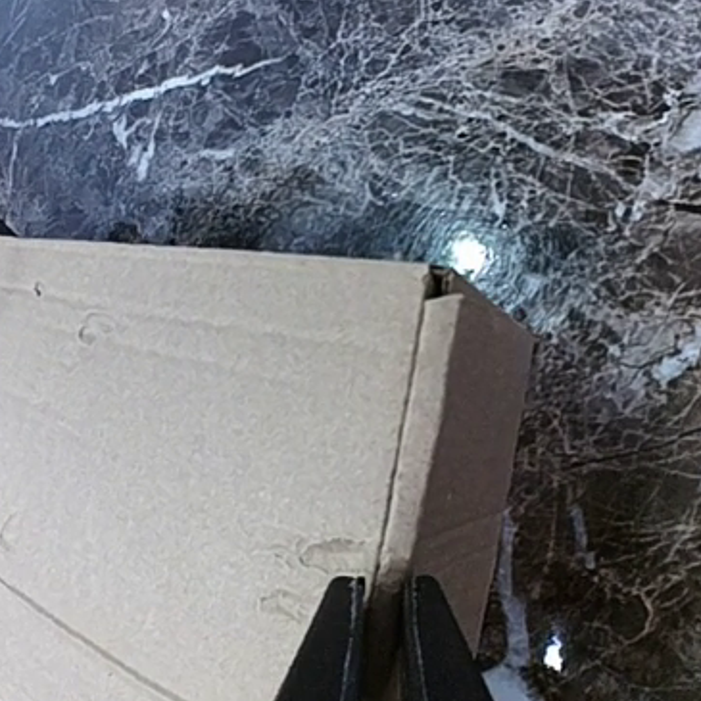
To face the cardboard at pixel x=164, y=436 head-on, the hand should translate 43 mm to the left and 7 mm up.
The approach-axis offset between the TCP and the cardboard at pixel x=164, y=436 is 31 mm.
